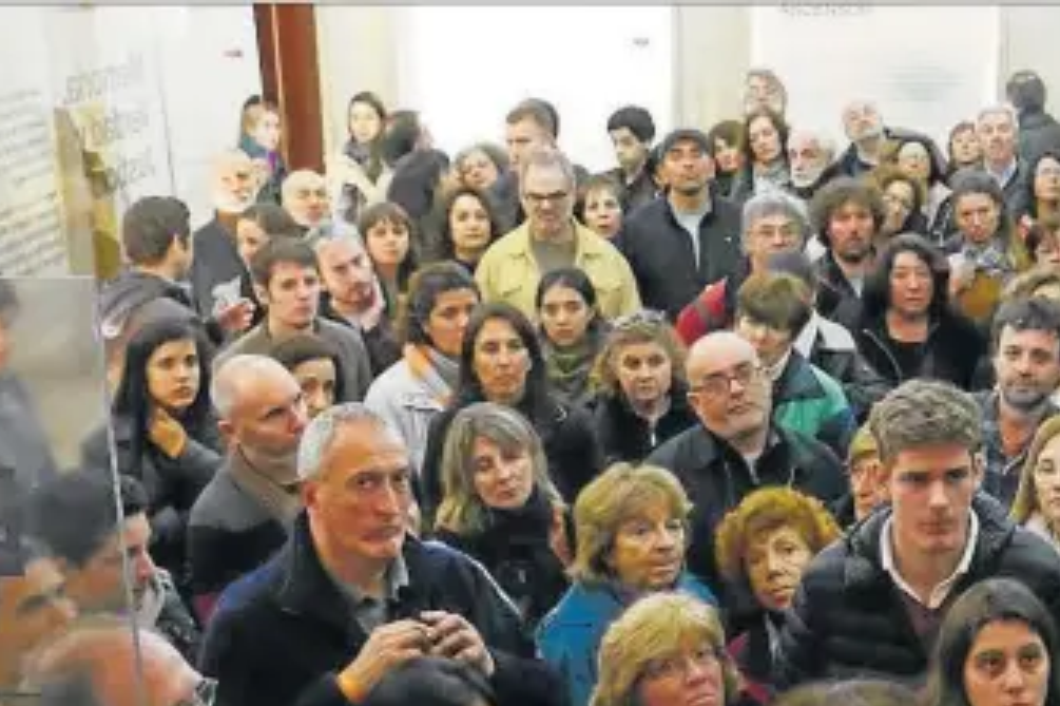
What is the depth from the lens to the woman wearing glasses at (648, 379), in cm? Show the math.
Edges: (640, 313), (640, 461)
Real size across the view ≈ 22.5 cm
Apparent size = 461 - 313 = 148 px
Focal length ≈ 1730 px
Distance = focal length * real size / apparent size = 1730 * 22.5 / 148 = 263.0 cm
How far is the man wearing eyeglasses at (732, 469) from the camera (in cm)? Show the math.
Edges: (709, 333), (830, 508)
Real size across the view ≈ 28.9 cm
Apparent size = sqrt((830 - 709)^2 + (508 - 333)^2) = 213 px
Distance = focal length * real size / apparent size = 1730 * 28.9 / 213 = 234.7 cm
